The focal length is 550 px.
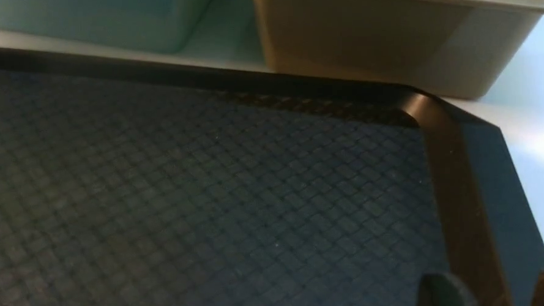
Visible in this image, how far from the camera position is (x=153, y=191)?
1.037 feet

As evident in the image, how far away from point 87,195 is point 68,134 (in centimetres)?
5.9

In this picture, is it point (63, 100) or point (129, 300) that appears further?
point (63, 100)

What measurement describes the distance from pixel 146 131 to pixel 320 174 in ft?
0.38

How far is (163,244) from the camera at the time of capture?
0.29m

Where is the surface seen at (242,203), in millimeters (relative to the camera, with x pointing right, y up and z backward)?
(-16, -28, -310)

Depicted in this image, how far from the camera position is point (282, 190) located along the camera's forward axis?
32.0 cm

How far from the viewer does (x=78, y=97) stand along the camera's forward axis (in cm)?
38.4

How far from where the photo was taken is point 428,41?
36.7 cm

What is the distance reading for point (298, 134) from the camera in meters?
0.36

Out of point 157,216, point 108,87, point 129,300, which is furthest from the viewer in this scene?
point 108,87

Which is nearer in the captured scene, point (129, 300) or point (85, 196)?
point (129, 300)

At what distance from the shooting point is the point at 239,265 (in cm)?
27.6

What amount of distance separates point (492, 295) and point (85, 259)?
7.61 inches

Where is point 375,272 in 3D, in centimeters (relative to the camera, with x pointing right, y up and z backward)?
(5.2, -6.0, -27.6)

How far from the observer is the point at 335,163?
1.120 ft

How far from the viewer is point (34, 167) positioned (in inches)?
12.92

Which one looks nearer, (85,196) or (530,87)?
(85,196)

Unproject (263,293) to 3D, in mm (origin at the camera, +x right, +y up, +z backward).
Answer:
(-4, -67, -264)

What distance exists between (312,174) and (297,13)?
11.1 cm

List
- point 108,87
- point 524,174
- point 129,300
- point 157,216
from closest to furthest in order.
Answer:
point 129,300, point 157,216, point 524,174, point 108,87

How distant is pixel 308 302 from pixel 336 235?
0.154 ft

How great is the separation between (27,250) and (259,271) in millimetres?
116
